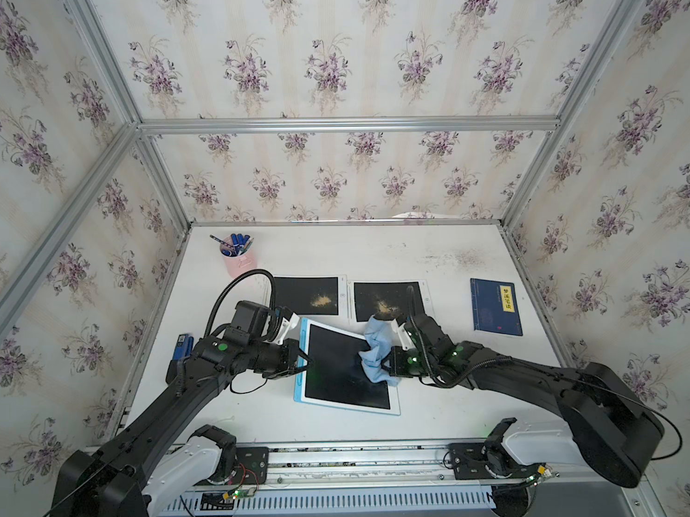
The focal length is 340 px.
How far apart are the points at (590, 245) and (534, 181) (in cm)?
30.3
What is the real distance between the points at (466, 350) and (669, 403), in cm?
45.9
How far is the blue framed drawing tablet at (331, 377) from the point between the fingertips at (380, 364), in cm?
21.4
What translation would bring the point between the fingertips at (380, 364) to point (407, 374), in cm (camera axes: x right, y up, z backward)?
5.0, 0.4, 8.9
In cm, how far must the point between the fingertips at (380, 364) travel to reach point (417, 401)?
12.7
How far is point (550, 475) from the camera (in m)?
0.726
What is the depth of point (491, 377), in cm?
57.3
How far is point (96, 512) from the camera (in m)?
0.409
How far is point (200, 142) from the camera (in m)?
1.032
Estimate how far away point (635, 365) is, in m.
0.776
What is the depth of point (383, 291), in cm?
104.1
